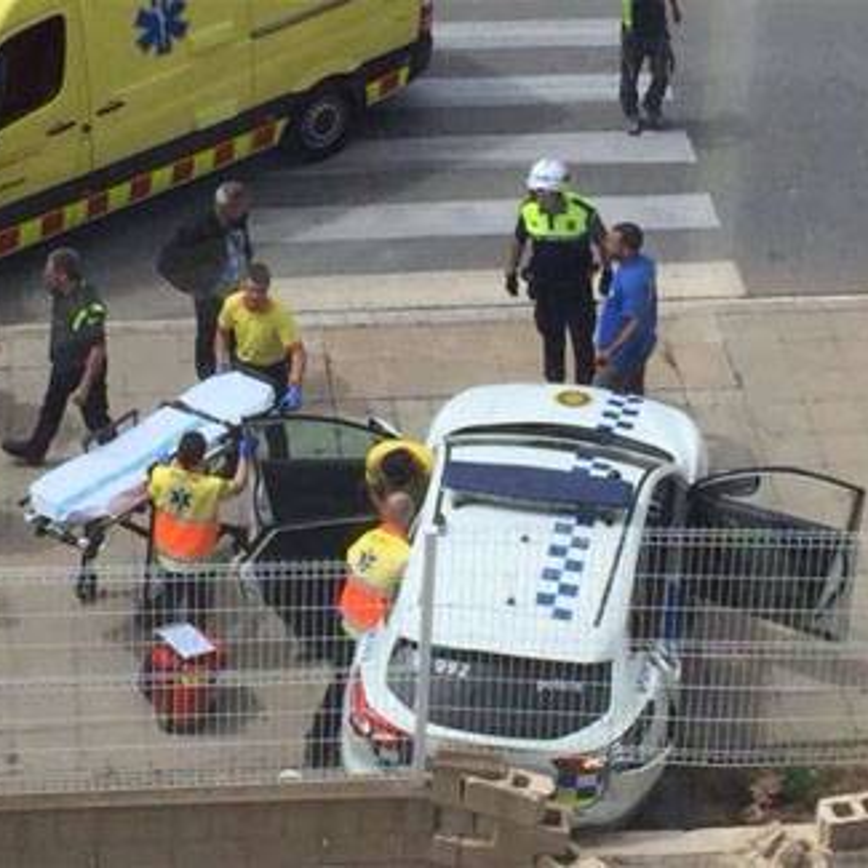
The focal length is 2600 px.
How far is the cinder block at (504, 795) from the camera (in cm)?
1068.8
